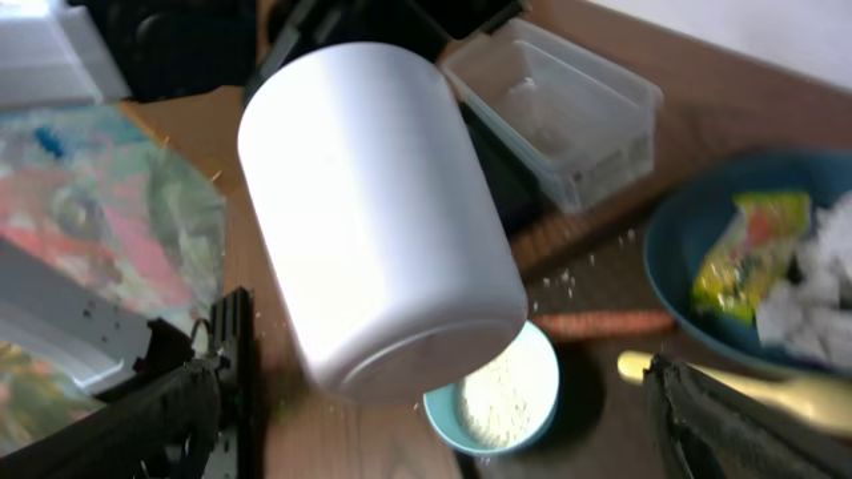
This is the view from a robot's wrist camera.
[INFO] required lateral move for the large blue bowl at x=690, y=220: right
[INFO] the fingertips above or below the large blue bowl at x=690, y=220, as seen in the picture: below
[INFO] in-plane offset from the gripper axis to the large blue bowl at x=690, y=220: right: 9.5 inches / down: 3.0 inches
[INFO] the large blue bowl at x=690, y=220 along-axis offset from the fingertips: 11.5 inches
